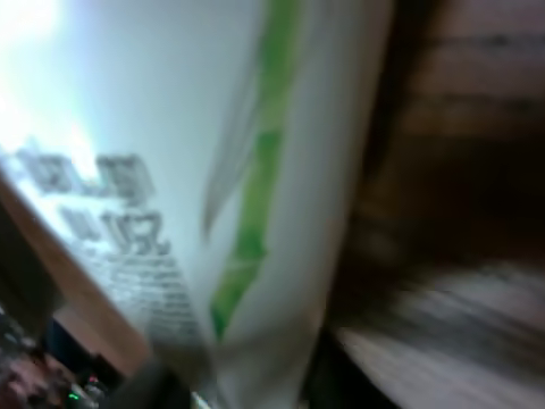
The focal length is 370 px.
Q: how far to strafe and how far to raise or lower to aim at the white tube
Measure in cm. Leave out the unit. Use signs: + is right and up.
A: -1, 6
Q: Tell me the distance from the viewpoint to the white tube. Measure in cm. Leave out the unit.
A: 5
